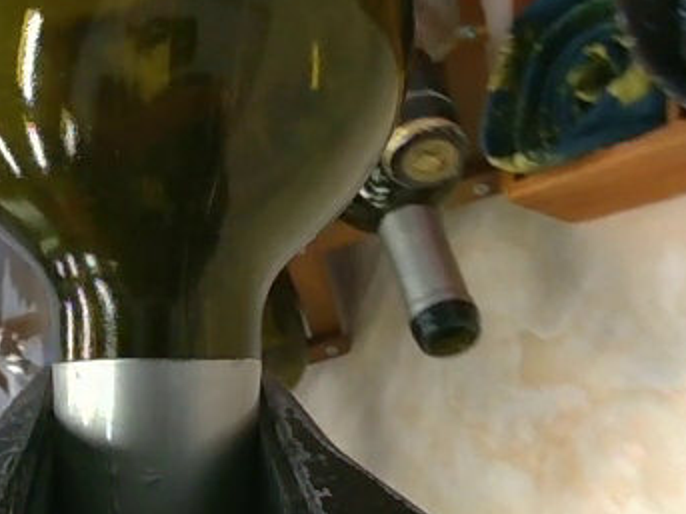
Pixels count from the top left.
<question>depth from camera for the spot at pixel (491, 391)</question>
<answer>approximately 464mm</answer>
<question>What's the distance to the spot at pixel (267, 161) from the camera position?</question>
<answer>approximately 104mm</answer>
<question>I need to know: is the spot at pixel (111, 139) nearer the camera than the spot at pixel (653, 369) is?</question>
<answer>yes</answer>
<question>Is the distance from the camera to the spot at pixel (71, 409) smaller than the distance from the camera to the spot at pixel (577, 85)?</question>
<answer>yes</answer>
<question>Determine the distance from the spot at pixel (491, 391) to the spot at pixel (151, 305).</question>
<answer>approximately 378mm</answer>
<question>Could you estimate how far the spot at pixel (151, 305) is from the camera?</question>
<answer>approximately 104mm</answer>
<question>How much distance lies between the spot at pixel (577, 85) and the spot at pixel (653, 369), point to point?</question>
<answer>approximately 125mm</answer>
